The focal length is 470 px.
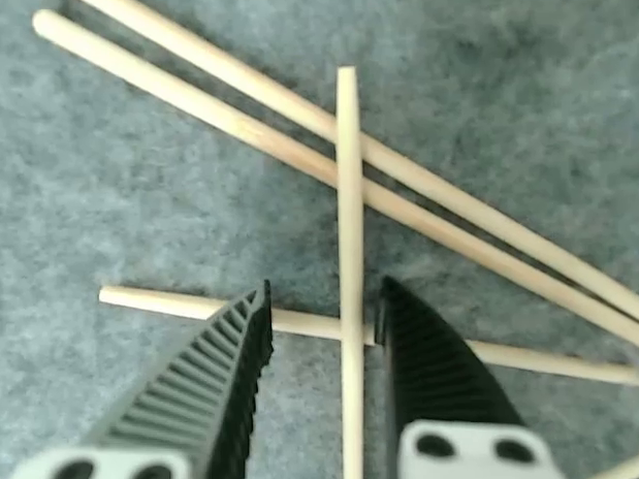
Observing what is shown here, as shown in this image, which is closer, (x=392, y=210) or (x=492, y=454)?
(x=492, y=454)

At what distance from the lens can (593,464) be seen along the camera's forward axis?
0.163 meters

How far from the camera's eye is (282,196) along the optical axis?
5.08 inches

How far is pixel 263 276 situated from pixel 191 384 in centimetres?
5.0

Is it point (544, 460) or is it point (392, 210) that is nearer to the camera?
point (544, 460)

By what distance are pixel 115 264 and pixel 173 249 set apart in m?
0.018

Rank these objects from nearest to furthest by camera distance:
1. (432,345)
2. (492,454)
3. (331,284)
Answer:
(492,454), (432,345), (331,284)

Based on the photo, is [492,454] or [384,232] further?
[384,232]

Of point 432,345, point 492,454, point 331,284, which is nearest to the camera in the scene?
point 492,454

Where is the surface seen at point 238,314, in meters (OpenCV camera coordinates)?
(-0.020, 0.018, 0.114)

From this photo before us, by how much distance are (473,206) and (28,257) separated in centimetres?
12.6

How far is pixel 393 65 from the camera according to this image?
118 millimetres

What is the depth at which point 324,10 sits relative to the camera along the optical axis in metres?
0.114

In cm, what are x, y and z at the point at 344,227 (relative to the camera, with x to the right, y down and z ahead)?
(0.7, -0.3, 12.3)

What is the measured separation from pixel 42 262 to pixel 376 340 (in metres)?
0.098

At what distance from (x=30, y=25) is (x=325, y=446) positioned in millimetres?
148

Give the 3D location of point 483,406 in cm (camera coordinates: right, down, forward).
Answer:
(2.8, 2.8, 8.1)

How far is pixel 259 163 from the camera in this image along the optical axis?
12.5 centimetres

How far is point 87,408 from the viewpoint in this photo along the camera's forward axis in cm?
15.5

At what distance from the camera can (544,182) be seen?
0.414ft

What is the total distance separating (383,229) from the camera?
13.1cm

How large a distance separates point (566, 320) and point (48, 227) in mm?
152

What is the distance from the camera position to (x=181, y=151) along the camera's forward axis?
12.4cm
